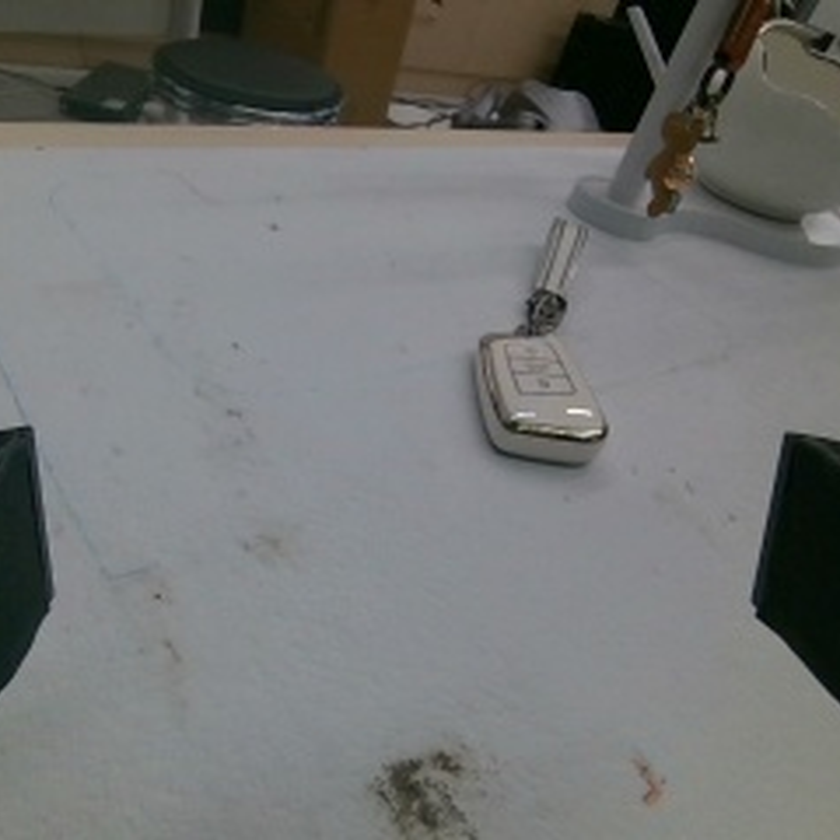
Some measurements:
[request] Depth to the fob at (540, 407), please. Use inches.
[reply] 10.3 in
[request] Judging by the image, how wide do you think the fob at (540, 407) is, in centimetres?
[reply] 4.0 cm
